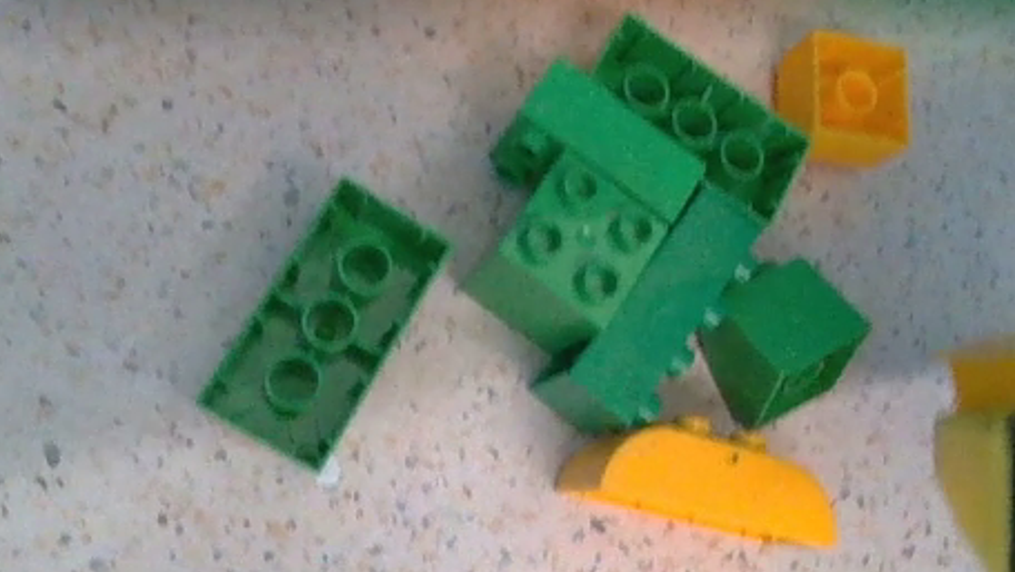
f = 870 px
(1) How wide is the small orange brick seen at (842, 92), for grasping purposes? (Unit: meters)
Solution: 0.038
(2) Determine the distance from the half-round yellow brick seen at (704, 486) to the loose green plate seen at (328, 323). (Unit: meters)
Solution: 0.097
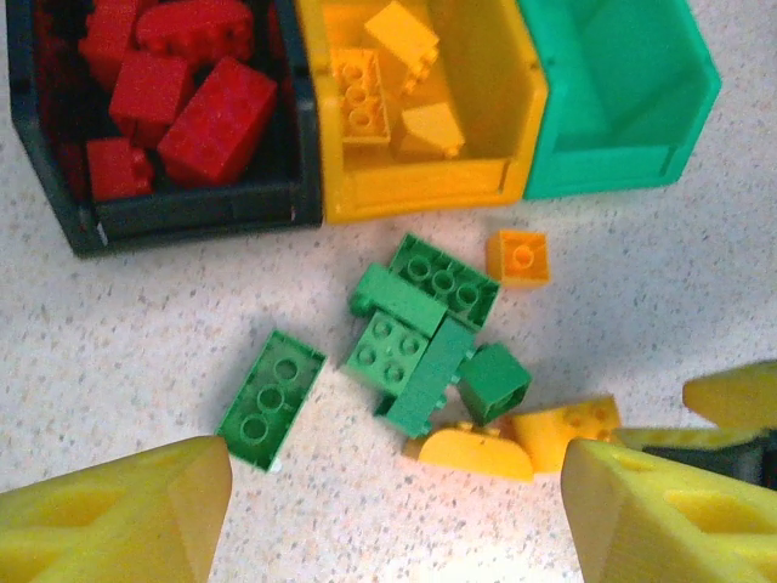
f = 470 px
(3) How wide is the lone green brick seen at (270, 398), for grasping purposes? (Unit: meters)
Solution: 0.032
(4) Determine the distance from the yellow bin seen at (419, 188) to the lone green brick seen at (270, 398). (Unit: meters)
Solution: 0.136
